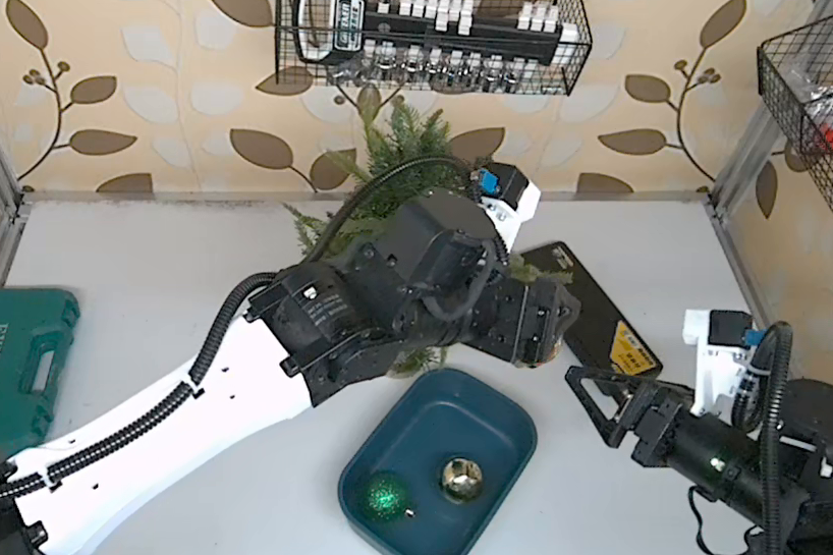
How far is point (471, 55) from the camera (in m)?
0.881
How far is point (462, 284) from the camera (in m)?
0.506
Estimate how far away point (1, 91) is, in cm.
112.3
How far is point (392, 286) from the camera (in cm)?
49.6
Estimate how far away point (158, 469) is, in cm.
44.1
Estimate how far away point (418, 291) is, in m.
0.487
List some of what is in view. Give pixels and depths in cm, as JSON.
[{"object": "green glitter bauble ornament", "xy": [385, 497], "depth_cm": 86.1}, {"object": "black socket tool set", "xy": [342, 17], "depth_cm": 85.9}]
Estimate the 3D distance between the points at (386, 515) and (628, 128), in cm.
70.3
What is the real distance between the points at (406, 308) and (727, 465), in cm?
30.9
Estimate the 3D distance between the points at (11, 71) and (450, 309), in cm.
83.7
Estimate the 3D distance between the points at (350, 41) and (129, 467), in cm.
61.3
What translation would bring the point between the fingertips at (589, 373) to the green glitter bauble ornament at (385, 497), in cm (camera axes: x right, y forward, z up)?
-17.9, 15.3, -16.3
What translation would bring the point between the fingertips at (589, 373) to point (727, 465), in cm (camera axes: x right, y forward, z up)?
6.6, -11.9, -5.7
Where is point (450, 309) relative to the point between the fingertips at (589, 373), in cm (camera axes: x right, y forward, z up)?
-15.9, -16.4, 6.9
